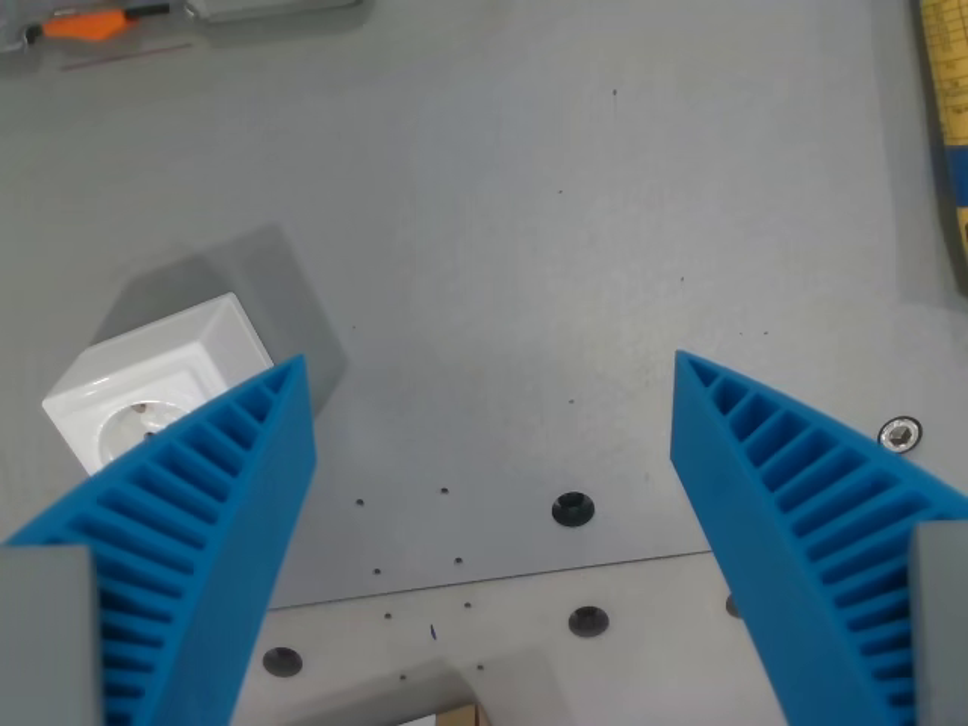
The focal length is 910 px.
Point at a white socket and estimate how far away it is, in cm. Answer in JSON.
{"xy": [153, 381], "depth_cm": 30.6}
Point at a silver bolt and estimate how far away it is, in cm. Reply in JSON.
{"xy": [900, 436], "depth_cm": 37.5}
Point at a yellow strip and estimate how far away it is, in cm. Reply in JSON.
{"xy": [946, 89], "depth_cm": 30.4}
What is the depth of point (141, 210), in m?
0.330
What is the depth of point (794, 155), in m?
0.324
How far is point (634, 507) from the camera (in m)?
0.388
